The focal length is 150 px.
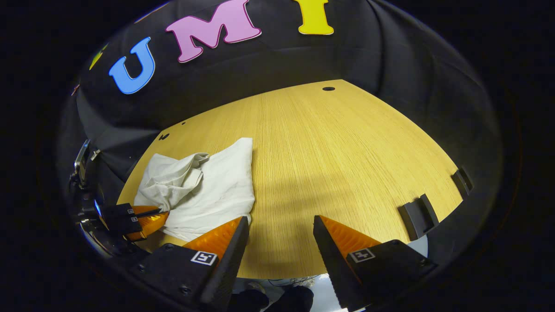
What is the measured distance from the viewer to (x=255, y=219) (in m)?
0.225

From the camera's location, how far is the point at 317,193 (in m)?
0.237

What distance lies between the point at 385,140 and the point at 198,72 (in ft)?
2.447

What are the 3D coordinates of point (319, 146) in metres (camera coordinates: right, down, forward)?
(0.094, -0.025, 0.323)

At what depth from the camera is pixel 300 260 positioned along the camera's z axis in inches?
6.20

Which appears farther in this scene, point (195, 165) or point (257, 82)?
point (257, 82)

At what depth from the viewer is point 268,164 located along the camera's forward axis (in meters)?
0.318

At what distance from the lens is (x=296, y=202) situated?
235mm

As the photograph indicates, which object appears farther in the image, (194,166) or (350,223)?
(194,166)

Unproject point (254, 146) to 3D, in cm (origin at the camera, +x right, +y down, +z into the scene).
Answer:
(-5.9, -2.9, 38.1)

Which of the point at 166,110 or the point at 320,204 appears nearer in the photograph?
the point at 320,204

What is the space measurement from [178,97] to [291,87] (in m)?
0.574

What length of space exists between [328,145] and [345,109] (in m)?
0.196

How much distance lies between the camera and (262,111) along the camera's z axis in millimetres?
530

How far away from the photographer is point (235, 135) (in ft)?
1.483

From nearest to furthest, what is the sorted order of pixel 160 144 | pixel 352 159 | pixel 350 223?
pixel 350 223 < pixel 352 159 < pixel 160 144

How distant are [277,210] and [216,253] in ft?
0.543

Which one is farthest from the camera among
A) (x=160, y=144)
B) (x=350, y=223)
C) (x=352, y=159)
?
(x=160, y=144)

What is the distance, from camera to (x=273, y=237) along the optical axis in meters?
0.194

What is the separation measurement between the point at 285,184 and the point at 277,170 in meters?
0.041

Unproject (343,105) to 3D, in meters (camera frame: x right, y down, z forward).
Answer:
(0.222, -0.193, 0.438)

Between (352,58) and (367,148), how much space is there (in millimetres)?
582

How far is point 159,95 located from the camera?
1.688 feet
